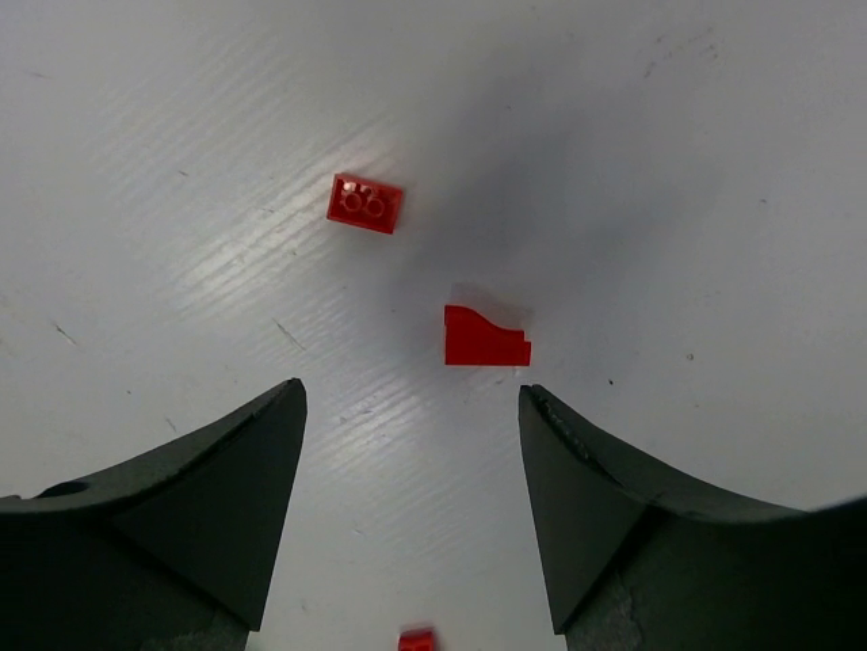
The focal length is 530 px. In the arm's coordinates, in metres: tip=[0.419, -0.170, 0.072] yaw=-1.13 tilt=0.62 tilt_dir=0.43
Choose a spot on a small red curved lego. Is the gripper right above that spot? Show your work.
Small red curved lego: pixel (477, 342)
Spot straight below the gripper: (416, 333)
Offset right in the image ≈ 0.023 m
Offset up in the image ≈ 0.000 m
Image right, in the arm's axes = (cos(yaw), sin(yaw)) = (cos(-1.13), sin(-1.13)) = (0.427, -0.904)
Image up, in the arm's axes = (-sin(yaw), cos(yaw)) = (0.904, 0.427)
Move = offset right × image right + offset up × image up = 0.023 × (0.427, -0.904) + 0.000 × (0.904, 0.427) = (0.010, -0.021) m
New position = tip + move = (0.419, -0.170) + (0.010, -0.021) = (0.429, -0.191) m
Length of the move = √(0.010² + (-0.021)²) = 0.023 m
Lined up (within 0.02 m)? 0.023 ≥ 0.02, so no
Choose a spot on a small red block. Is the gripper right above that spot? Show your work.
Small red block: pixel (366, 204)
Spot straight below the gripper: (416, 333)
Offset right in the image ≈ -0.017 m
Offset up in the image ≈ 0.049 m
Image right, in the arm's axes = (cos(yaw), sin(yaw)) = (cos(-1.13), sin(-1.13)) = (0.427, -0.904)
Image up, in the arm's axes = (-sin(yaw), cos(yaw)) = (0.904, 0.427)
Move = offset right × image right + offset up × image up = -0.017 × (0.427, -0.904) + 0.049 × (0.904, 0.427) = (0.037, 0.036) m
New position = tip + move = (0.419, -0.170) + (0.037, 0.036) = (0.456, -0.134) m
Length of the move = √(0.037² + 0.036²) = 0.052 m
Lined up (within 0.02 m)? 0.052 ≥ 0.02, so no
